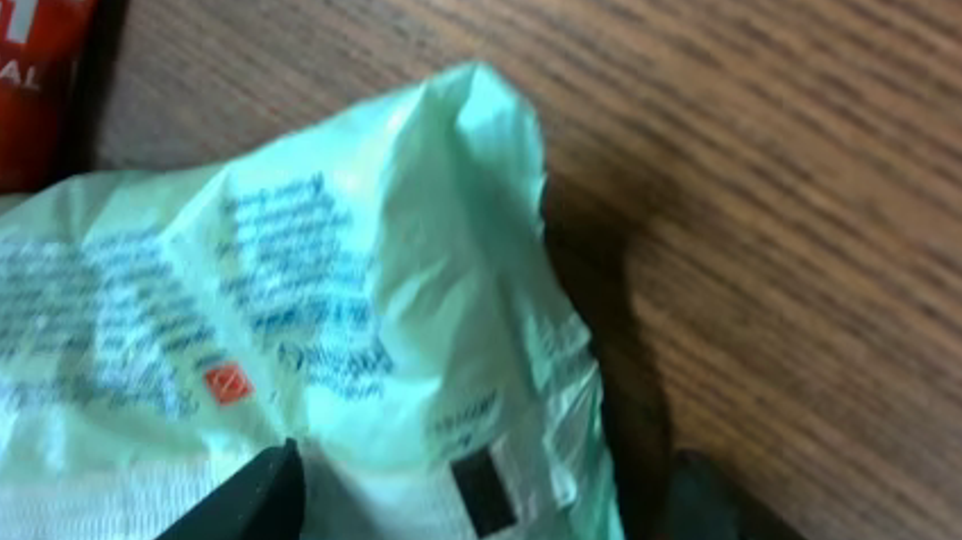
### Please state the horizontal and vertical adjustment that aligns the gripper's axis with the package seen at x=121, y=327.
left: 5cm, up: 2cm

### how far forward must the claw go to be level with the package seen at x=121, y=327
1cm

